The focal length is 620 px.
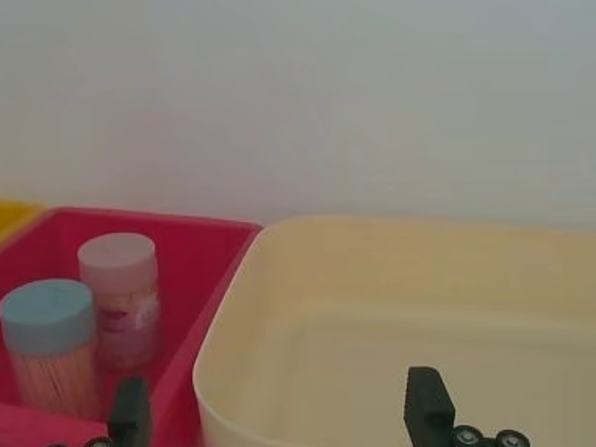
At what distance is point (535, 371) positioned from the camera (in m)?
0.418

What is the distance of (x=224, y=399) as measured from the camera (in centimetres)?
34.5

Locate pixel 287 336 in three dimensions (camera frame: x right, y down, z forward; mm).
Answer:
(-8, 82, 444)

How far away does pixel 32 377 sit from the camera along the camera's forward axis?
0.313m

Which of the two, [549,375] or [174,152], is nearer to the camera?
[549,375]

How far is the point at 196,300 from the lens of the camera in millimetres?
462

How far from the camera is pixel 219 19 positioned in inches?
18.48

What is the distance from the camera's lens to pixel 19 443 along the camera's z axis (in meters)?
0.248

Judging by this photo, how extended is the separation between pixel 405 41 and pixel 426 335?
213 millimetres

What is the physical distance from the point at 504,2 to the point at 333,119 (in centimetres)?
14.2

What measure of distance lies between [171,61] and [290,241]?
0.174 m

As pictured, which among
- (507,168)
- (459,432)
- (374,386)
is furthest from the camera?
(507,168)

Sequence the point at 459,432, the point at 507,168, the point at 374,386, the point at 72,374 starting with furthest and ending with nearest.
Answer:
the point at 507,168 → the point at 374,386 → the point at 72,374 → the point at 459,432

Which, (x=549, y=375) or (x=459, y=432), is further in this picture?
(x=549, y=375)

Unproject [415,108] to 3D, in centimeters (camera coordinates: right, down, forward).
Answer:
(8.7, -8.6, 47.4)

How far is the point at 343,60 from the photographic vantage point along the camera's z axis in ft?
1.534

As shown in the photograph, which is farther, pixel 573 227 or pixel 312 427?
pixel 573 227

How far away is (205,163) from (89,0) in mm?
156

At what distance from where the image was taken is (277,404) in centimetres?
38.3

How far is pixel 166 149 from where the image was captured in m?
0.519

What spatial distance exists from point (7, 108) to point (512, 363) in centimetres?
45.4

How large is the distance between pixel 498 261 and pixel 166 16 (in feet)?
1.023

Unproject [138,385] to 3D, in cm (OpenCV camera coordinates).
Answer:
(-4.3, 4.3, 15.9)
